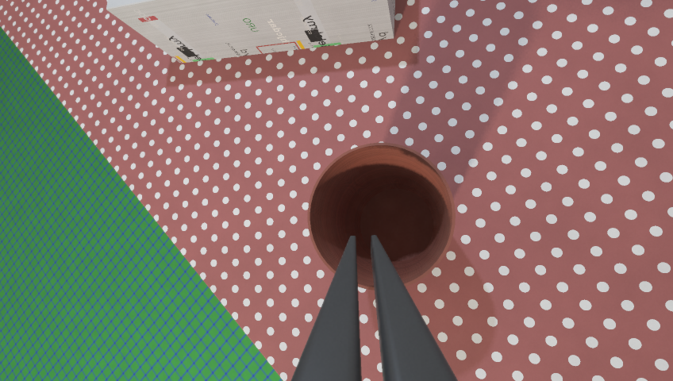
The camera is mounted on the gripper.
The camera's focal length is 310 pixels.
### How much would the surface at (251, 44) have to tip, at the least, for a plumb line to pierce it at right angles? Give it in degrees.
90°

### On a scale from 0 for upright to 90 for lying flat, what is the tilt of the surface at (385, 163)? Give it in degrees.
3°

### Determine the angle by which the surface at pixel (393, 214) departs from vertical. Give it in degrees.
90°

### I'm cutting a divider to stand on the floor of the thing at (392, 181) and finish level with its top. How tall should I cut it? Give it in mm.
110 mm

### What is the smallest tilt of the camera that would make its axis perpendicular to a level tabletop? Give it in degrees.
19°

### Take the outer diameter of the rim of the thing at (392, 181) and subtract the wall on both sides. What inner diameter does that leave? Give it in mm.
81 mm

